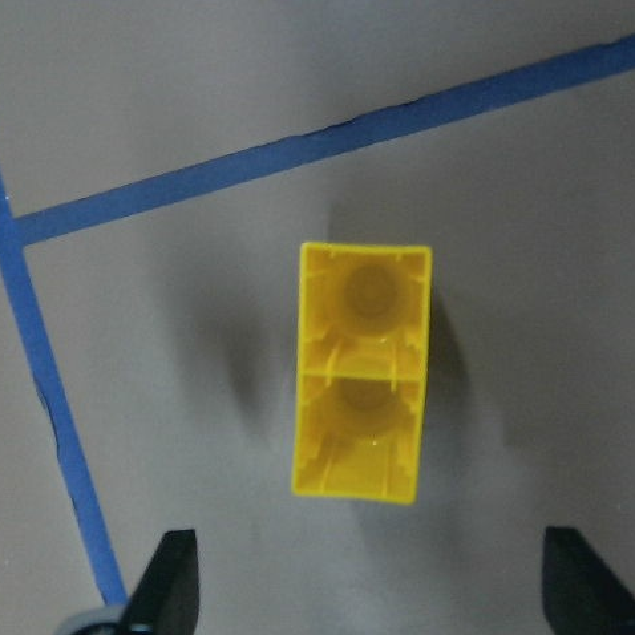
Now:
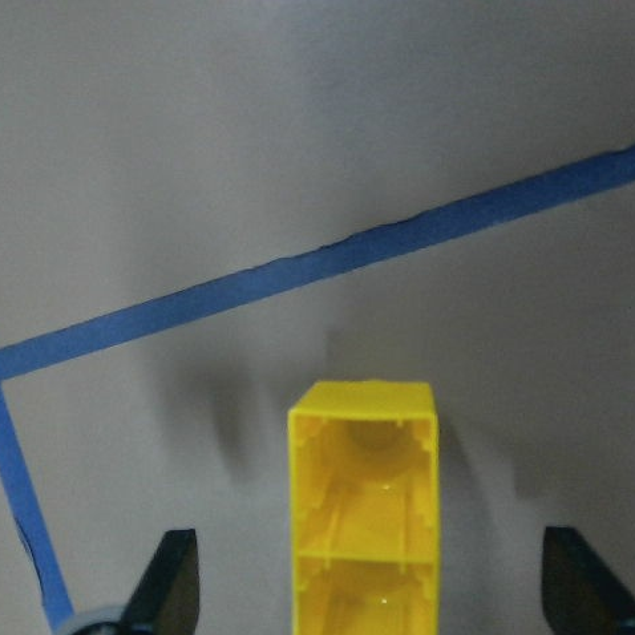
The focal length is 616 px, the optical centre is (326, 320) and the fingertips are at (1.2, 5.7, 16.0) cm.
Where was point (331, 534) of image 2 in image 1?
[331, 361]
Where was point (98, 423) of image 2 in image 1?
[115, 289]
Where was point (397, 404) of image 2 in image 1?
[396, 246]
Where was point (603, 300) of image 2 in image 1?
[585, 185]
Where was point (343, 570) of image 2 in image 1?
[338, 411]
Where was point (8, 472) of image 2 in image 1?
[28, 334]
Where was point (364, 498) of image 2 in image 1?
[359, 348]
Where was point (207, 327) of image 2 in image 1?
[220, 199]
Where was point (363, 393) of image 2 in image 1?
[365, 245]
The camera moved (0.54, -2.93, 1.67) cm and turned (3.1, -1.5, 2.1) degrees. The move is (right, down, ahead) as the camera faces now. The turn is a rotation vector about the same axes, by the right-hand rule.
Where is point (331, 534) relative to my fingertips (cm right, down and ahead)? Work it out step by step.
Same point in image 1: (331, 361)
Lens distortion: small
Corrected for the turn = (331, 361) rotated by (-3.1, 1.5, -2.1) degrees = (349, 394)
Parallax in y = 394 - 534 = -140 px
Pixels from centre = 394 - 320 = 74 px
Depth = (focal length × move down - pixels from centre × move ahead) / parallax = (616 × (-2.93) - 74 × 1.67) / (-140) = (-1804.88 - 123.58) / (-140) = -1928.46 / (-140) = 13.8 cm
Right of the camera = (x - centre x) × depth / focal length = (331 - 326) × 13.8 / 616 = 0.1 cm
Down from the camera = (y - centre y) × depth / focal length = (534 - 320) × 13.8 / 616 = 4.8 cm
From the fingertips = (right, down, depth) - fingertips = (0.1, 4.8, 13.8) - (1.2, 5.7, 16.0) = (-1.1, -0.9, -2.2) cm
Between the fingers? maybe
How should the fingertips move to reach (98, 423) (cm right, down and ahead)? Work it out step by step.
Same point in image 1: (115, 289)
Lens distortion: small
Corrected for the turn = (115, 289) rotated by (-3.1, 1.5, -2.1) degrees = (133, 330)
Parallax in y = 330 - 423 = -93 px
Pixels from centre = 330 - 320 = 10 px
Depth = (focal length × move down - pixels from centre × move ahead) / parallax = (616 × (-2.93) - 10 × 1.67) / (-93) = (-1804.88 - 16.7) / (-93) = -1821.58 / (-93) = 19.6 cm
Right of the camera = (x - centre x) × depth / focal length = (98 - 326) × 19.6 / 616 = -7.3 cm
Down from the camera = (y - centre y) × depth / focal length = (423 - 320) × 19.6 / 616 = 3.3 cm
From the fingertips = (right, down, depth) - fingertips = (-7.3, 3.3, 19.6) - (1.2, 5.7, 16.0) = (-8.5, -2.4, 3.6) cm
Between the fingers? no
